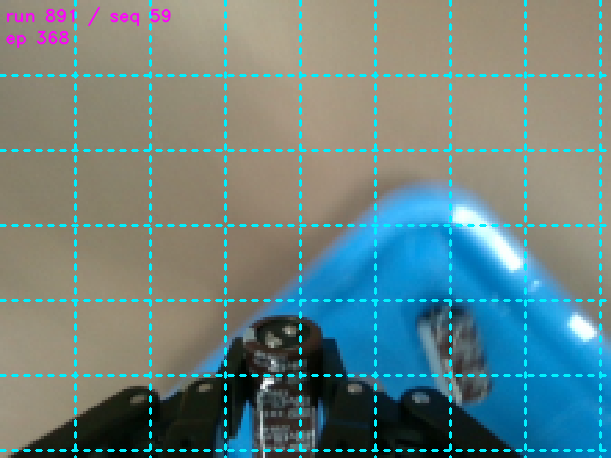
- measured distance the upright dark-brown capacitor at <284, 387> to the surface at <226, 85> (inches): 6.3
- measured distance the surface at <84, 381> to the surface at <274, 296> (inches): 5.8
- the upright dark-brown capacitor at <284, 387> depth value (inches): 5.0
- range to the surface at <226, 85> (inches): 8.0
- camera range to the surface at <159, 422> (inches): 4.3
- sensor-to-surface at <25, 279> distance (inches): 9.4
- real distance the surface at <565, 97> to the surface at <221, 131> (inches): 7.1
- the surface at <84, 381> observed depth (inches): 9.8
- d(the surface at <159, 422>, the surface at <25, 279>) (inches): 7.6
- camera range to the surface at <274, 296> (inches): 8.8
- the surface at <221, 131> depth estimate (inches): 8.2
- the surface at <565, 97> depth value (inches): 7.3
